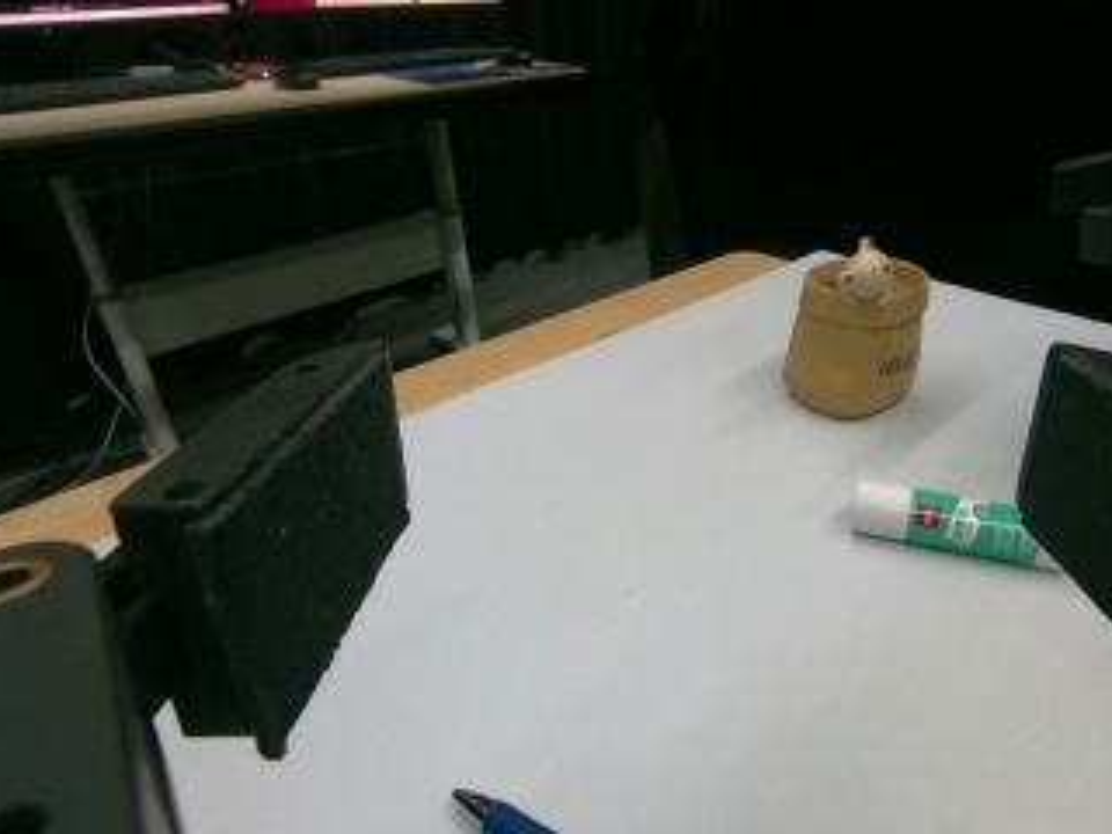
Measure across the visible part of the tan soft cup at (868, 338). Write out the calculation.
Physical span ≈ 7.6 cm
Opposite edges: (792, 328), (920, 345)
Span in the image = √((920 − 792)² + (345 − 328)²) = 129 px
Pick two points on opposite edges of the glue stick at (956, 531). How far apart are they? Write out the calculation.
Physical span ≈ 2.6 cm
Opposite edges: (952, 552), (963, 497)
Span in the image = √((963 − 952)² + (552 − 497)²) = 56 px
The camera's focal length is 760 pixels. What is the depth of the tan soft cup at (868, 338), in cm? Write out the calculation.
Distance = focal length × physical span ÷ span in the image = 760 × 7.6 ÷ 129 = 44.8 cm
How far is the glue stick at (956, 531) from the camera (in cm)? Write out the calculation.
Distance = focal length × physical span ÷ span in the image = 760 × 2.6 ÷ 56 = 35.3 cm
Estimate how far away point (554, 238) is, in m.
2.610
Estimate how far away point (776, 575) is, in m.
0.344
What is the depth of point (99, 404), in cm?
162.5
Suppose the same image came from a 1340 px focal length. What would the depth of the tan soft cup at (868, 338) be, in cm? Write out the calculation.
Distance = focal length × physical span ÷ span in the image = 1340 × 7.6 ÷ 129 = 78.9 cm
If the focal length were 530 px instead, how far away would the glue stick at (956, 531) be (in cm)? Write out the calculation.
Distance = focal length × physical span ÷ span in the image = 530 × 2.6 ÷ 56 = 24.6 cm
